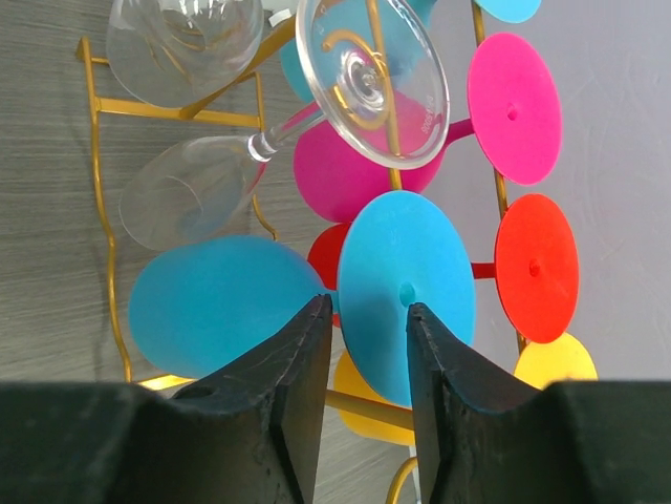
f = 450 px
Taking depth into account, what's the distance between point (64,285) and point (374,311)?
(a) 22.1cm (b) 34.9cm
b
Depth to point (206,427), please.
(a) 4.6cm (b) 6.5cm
a
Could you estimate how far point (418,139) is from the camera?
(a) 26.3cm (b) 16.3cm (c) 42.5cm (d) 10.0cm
b
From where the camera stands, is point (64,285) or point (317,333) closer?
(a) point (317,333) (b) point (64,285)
a
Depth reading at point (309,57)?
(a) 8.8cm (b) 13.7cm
b
